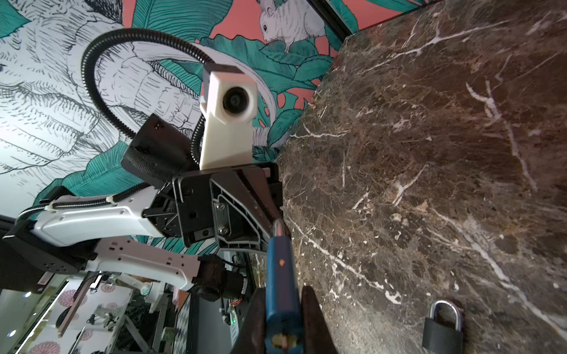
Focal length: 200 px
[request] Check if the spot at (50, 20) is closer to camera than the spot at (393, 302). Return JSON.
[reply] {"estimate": false}
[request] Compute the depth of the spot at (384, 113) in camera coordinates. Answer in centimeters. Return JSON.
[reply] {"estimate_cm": 39.2}
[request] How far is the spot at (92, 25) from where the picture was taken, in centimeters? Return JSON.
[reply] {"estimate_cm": 49.5}
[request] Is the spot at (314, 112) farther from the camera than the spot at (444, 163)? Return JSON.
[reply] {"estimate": true}
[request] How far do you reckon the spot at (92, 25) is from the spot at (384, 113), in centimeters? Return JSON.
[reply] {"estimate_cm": 72.2}
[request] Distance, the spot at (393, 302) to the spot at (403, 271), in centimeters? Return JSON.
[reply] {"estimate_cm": 3.8}
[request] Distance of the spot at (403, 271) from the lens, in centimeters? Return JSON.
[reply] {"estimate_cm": 25.7}
